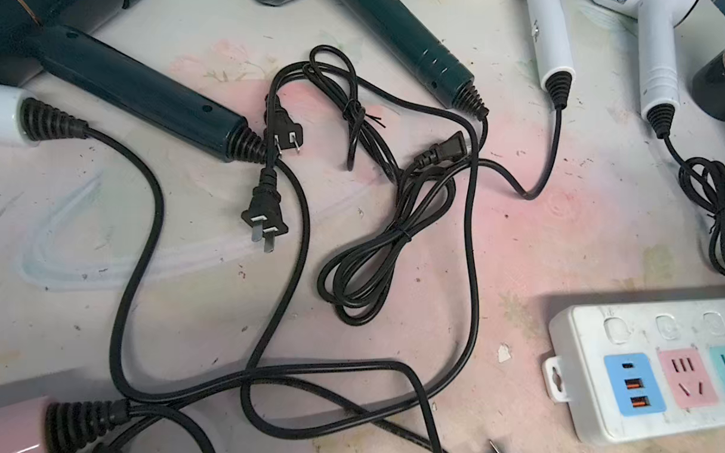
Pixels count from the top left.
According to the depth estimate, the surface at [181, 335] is 24 cm from the camera.
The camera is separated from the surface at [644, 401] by 21 cm.
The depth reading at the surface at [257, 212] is 25 cm.
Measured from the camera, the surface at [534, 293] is 27 cm away.
